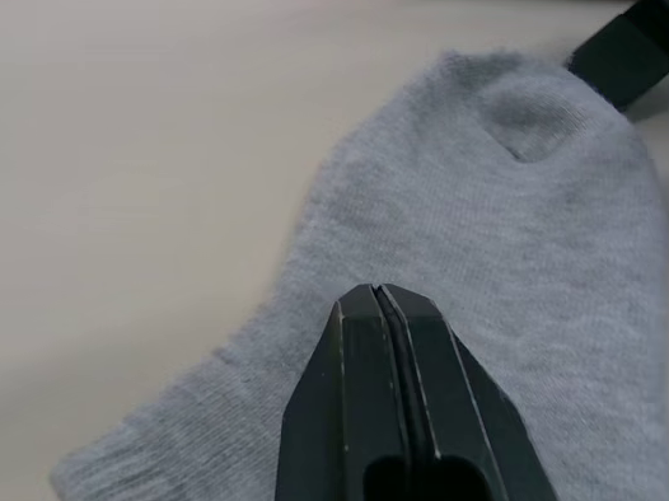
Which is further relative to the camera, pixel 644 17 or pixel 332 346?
pixel 644 17

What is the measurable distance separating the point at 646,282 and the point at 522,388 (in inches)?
1.61

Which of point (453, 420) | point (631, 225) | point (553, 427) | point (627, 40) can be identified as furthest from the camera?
point (627, 40)

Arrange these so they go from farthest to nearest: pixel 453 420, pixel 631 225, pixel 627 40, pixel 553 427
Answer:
1. pixel 627 40
2. pixel 631 225
3. pixel 553 427
4. pixel 453 420

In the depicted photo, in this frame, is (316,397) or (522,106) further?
(522,106)

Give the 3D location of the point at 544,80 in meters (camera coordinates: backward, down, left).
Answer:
(-0.154, -0.052, -0.064)

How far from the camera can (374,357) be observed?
0.222ft

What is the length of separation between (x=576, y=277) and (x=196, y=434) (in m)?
0.086

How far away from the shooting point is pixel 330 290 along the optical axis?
0.101 m

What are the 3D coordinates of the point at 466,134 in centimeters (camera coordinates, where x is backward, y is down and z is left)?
(-14.8, -3.4, -3.9)

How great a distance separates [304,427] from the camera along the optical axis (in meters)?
0.062

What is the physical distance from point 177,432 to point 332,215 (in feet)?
0.196

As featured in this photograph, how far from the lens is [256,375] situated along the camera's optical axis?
84mm

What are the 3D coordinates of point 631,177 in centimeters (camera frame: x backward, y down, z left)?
(-13.1, -1.9, -7.7)

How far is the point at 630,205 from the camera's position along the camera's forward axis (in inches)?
4.90

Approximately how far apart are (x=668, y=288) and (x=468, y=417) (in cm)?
7.7

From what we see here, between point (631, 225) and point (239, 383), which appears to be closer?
point (239, 383)

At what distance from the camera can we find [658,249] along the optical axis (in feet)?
0.381

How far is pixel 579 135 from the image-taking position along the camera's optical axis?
0.466 ft

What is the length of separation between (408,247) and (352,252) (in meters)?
0.014

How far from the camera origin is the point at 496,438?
60 millimetres

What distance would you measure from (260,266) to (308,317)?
0.022 meters

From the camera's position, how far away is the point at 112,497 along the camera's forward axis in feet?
0.221
